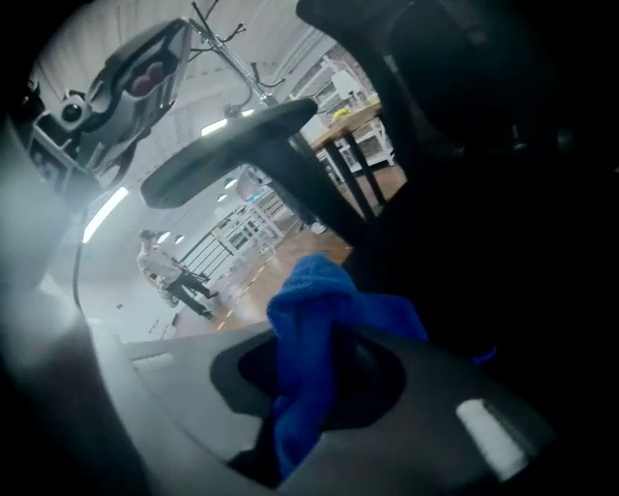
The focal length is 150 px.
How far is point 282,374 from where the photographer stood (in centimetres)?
7.3

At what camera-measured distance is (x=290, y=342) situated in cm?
7.8

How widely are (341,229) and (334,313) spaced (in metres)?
0.162

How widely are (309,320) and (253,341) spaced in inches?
1.41

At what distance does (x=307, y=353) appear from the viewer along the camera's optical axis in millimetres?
77

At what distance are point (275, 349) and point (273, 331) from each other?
0.036 feet

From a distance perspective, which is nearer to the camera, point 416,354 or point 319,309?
point 416,354

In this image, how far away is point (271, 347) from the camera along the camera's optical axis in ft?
0.236

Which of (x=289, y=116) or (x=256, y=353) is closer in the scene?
(x=256, y=353)

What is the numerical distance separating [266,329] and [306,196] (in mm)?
171

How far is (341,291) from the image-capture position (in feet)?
0.300

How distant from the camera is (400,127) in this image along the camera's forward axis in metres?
0.199

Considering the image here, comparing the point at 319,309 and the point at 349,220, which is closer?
the point at 319,309

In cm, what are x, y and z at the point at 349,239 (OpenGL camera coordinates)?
(6.5, 1.1, -24.2)

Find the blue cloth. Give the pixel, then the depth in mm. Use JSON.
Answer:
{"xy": [309, 330], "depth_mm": 83}

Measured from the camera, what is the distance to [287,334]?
0.079 m

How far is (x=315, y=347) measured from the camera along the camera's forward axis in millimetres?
79

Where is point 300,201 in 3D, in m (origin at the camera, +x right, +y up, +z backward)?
(-0.016, 0.063, -0.202)
